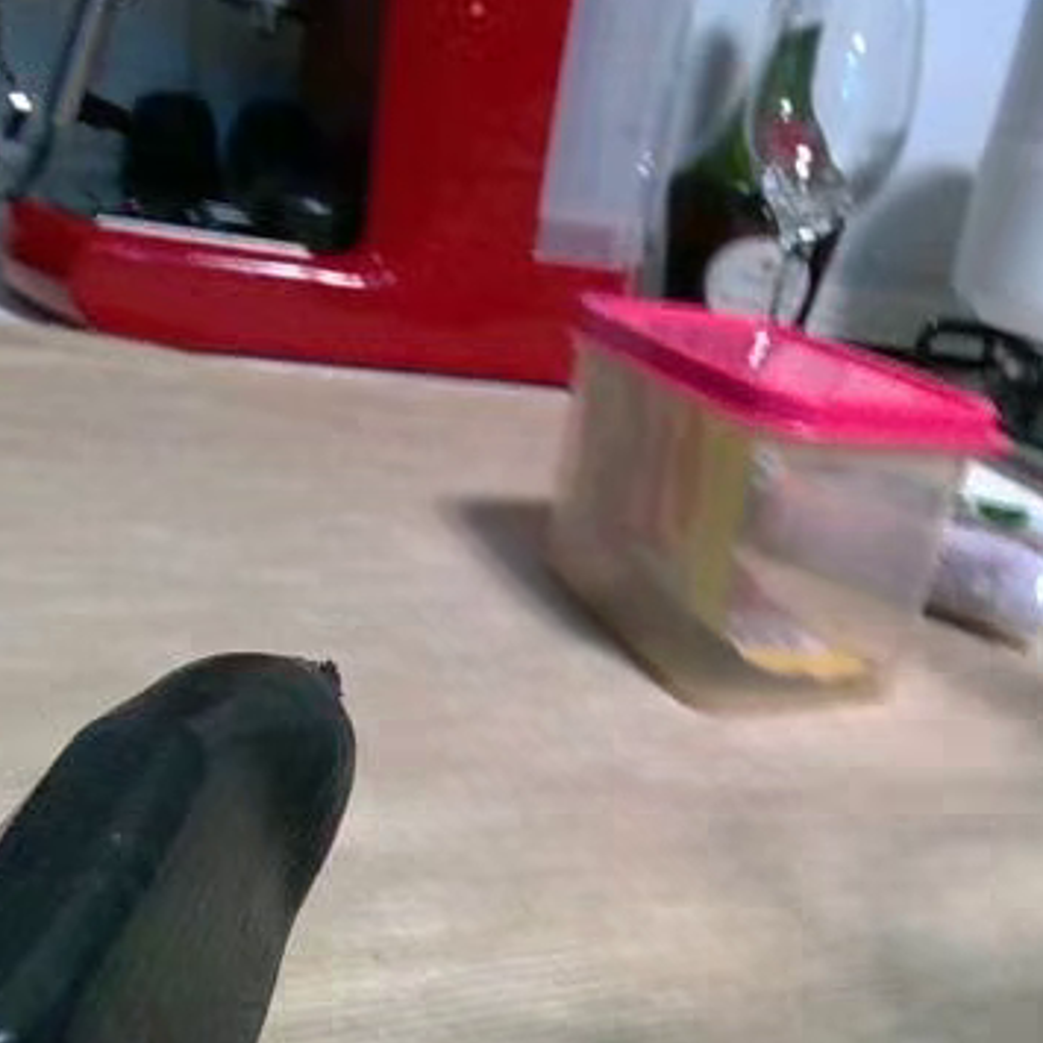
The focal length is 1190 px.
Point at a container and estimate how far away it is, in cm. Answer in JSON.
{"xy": [762, 492], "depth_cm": 22.4}
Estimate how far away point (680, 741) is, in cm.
21.9
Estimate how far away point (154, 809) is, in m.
0.068
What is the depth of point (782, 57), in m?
0.596
